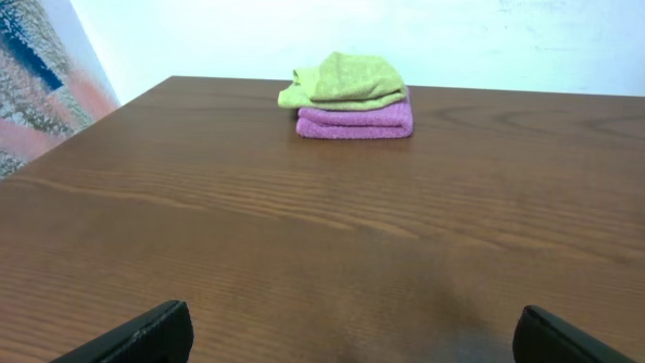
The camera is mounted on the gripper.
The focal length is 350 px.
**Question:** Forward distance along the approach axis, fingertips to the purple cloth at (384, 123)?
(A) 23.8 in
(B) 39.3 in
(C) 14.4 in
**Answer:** C

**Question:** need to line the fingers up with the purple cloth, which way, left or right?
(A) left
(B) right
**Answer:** B

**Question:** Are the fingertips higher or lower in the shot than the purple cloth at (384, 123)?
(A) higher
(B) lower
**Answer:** B

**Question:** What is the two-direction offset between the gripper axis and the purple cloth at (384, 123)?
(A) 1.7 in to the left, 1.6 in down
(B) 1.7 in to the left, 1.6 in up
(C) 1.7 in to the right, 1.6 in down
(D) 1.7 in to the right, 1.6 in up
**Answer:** C

